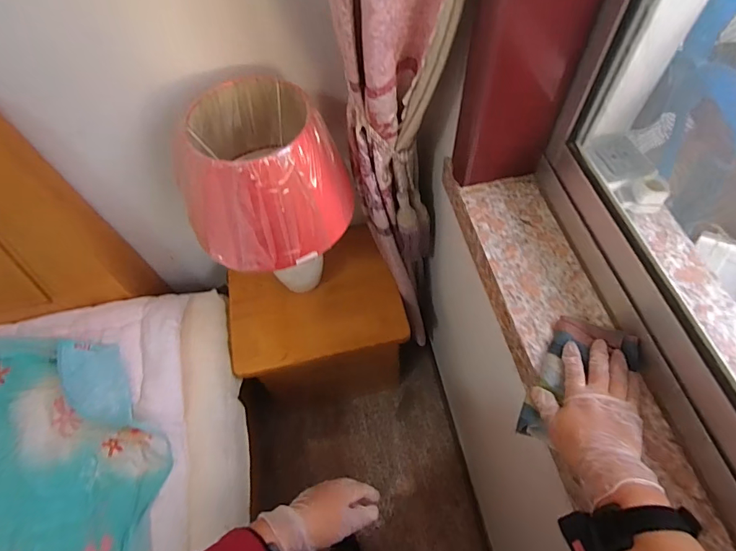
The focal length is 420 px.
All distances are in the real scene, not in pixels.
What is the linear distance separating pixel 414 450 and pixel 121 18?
121.5cm

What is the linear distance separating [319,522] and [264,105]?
64.3cm

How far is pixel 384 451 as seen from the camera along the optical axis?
122.8cm

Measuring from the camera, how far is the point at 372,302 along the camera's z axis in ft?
3.316

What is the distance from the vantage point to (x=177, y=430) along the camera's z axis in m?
0.808

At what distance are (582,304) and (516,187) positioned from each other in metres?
0.212

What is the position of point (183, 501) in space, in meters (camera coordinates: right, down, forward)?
(-0.335, 0.412, 0.767)

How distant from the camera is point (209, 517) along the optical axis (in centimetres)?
75.0

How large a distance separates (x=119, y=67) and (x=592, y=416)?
3.201 ft

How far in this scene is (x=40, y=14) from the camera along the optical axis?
68.1cm

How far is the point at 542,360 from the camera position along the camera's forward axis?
1.724 ft

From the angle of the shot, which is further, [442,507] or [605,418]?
[442,507]

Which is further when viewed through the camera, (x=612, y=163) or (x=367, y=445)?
(x=367, y=445)

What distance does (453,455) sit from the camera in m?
1.198

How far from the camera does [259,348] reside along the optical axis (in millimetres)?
942

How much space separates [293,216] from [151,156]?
0.500 meters

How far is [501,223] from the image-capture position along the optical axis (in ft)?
2.076

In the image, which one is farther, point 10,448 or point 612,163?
point 10,448

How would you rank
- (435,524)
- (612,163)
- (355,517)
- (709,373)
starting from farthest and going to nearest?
(435,524)
(612,163)
(355,517)
(709,373)

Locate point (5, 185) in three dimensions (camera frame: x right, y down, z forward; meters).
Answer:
(-0.627, -0.156, 0.728)

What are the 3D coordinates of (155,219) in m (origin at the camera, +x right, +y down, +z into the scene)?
(-0.502, -0.132, 0.994)

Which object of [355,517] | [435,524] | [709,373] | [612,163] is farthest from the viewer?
[435,524]

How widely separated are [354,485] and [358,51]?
21.11 inches
